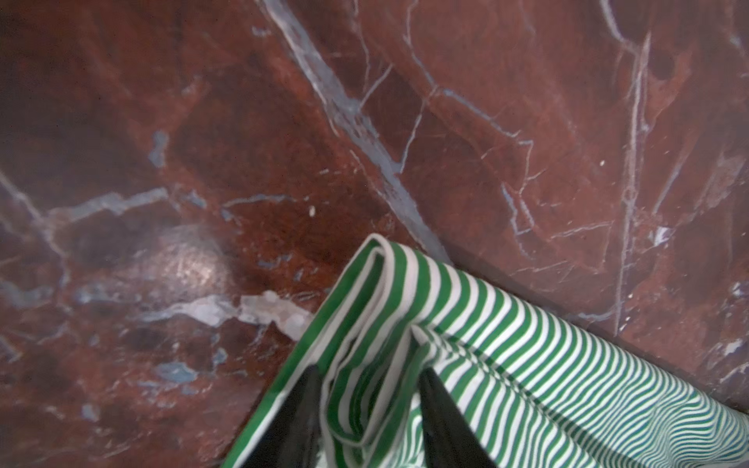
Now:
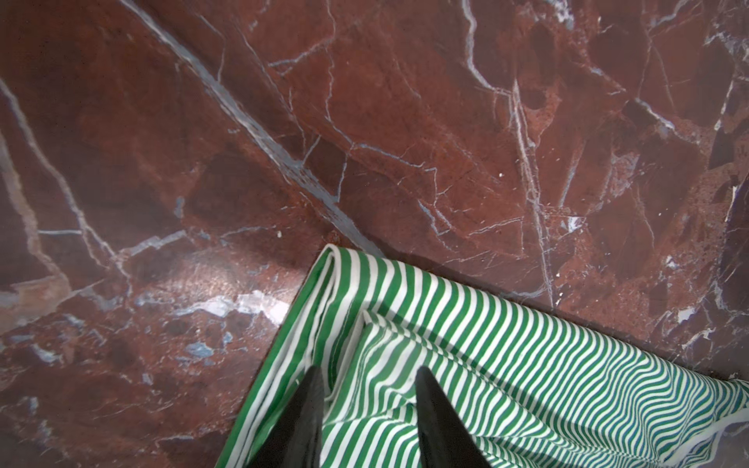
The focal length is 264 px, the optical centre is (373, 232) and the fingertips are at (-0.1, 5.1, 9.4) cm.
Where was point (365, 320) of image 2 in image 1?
[419, 340]
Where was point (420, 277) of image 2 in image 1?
[492, 294]
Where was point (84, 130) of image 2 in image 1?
out of view
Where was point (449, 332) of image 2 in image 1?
[510, 359]
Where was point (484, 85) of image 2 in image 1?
[612, 33]
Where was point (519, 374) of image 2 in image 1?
[570, 410]
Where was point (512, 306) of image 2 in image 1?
[581, 333]
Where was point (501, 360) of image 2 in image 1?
[558, 394]
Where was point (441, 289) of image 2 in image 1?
[514, 311]
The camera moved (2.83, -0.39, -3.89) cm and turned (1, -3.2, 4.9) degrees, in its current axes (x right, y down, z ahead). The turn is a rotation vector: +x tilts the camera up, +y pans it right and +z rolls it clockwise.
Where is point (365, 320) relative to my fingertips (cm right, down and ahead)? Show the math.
Match in image 1: (419, 340)
Lens distortion: small
With the camera's turn undone = (419, 340) rotated by (-1, 3.2, -4.9) degrees = (444, 342)
Disparity in x = 444 − 365 = 79 px
Pixels from centre = 444 − 373 = 71 px
Depth = (focal length × move right − pixels from centre × move ahead) / disparity = (264 × 2.83 − 71 × (-3.89)) / 79 = (747.12 − (-276.19)) / 79 = 1023.31 / 79 = 13.0 cm
Right of the camera ≈ -0.4 cm
Down from the camera ≈ 4.0 cm
Offset = (right, down, depth) − fingertips = (-0.4, 4.0, 13.0) − (-0.1, 5.1, 9.4) = (-0.3, -1.1, 3.6) cm
Between the fingers? no
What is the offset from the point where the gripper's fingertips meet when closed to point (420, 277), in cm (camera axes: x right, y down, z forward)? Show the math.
Match in image 1: (492, 294)
Lens distortion: small
With the camera's turn undone = (492, 294) rotated by (-1, 3.2, -4.9) degrees = (516, 289)
Disparity in x = 516 − 420 = 96 px
Pixels from centre = 516 − 373 = 143 px
Depth = (focal length × move right − pixels from centre × move ahead) / disparity = (264 × 2.83 − 143 × (-3.89)) / 96 = (747.12 − (-556.27)) / 96 = 1303.39 / 96 = 13.6 cm
Right of the camera ≈ 2.4 cm
Down from the camera ≈ 2.1 cm
Offset = (right, down, depth) − fingertips = (2.4, 2.1, 13.6) − (-0.1, 5.1, 9.4) = (2.5, -3.0, 4.2) cm
Between the fingers? no
